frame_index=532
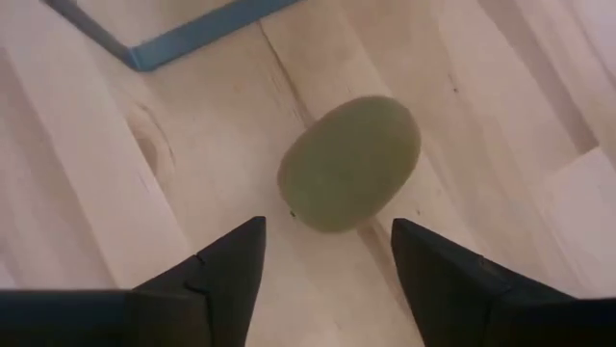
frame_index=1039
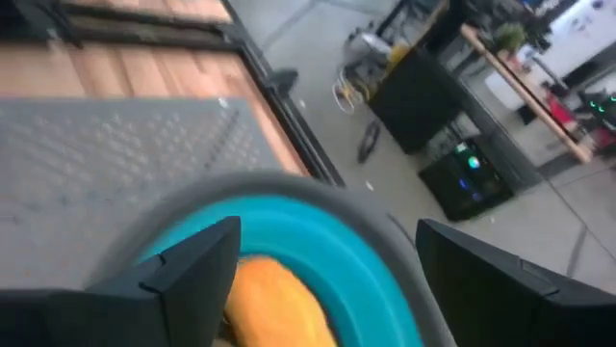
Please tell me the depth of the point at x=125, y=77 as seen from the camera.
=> 0.464 metres.
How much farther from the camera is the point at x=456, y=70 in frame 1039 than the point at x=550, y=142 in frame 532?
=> 2.386 metres.
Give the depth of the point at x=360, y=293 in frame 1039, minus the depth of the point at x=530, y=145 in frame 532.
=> 0.057 metres.
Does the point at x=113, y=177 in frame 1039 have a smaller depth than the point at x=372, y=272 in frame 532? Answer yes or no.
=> No.
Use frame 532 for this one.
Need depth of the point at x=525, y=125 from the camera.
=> 0.173 metres.
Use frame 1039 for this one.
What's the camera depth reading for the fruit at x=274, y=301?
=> 0.182 metres.
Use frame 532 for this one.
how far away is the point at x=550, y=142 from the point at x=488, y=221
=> 0.057 metres.
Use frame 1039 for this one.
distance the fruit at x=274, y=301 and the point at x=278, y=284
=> 0.010 metres.
